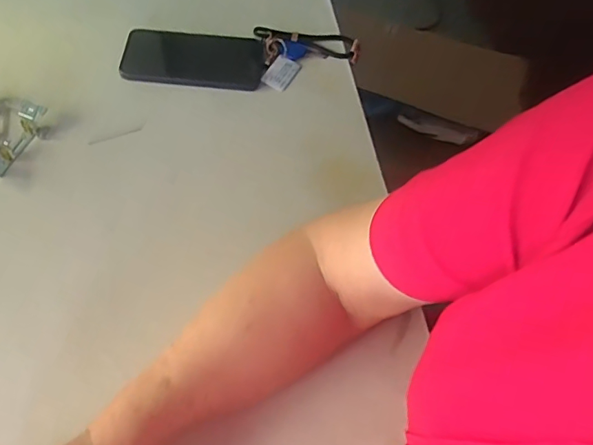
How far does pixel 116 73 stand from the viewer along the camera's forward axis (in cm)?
53.7

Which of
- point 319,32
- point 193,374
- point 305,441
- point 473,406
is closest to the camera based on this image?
point 473,406

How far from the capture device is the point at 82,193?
453 mm

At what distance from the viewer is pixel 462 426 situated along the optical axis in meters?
0.276

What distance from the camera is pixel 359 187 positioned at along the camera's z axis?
19.34 inches

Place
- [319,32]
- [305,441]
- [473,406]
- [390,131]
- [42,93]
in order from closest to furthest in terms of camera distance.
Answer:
[473,406]
[305,441]
[42,93]
[319,32]
[390,131]

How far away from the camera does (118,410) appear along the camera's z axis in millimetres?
313

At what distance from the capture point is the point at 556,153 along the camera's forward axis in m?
0.247

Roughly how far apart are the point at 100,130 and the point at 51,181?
0.261 ft

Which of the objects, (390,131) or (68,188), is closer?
(68,188)

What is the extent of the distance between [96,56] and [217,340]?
401mm

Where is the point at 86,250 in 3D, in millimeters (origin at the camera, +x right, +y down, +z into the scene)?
(-202, 26, 426)

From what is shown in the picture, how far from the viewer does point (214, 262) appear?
46.0cm

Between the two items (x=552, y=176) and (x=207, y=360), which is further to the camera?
(x=207, y=360)

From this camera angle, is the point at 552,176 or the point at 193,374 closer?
the point at 552,176

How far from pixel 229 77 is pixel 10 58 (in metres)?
0.265

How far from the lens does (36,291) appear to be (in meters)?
0.407

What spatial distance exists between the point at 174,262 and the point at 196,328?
122mm

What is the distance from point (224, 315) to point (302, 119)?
0.265 m

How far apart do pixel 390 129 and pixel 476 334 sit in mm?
833

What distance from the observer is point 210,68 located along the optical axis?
55.9cm

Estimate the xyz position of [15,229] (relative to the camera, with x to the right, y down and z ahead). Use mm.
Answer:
(-276, 6, 428)

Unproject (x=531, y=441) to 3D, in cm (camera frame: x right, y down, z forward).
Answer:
(11.6, 11.1, 25.0)
